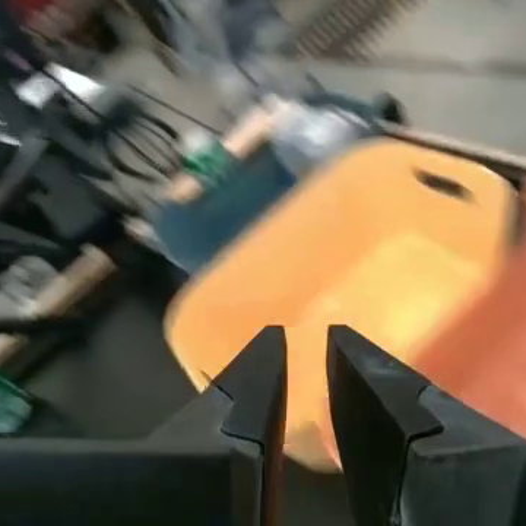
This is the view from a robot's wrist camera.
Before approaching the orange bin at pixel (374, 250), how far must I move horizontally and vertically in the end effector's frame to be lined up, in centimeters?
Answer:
right by 11.3 centimeters, down by 11.1 centimeters
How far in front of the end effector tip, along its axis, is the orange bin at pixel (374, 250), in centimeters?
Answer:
39.4 centimeters
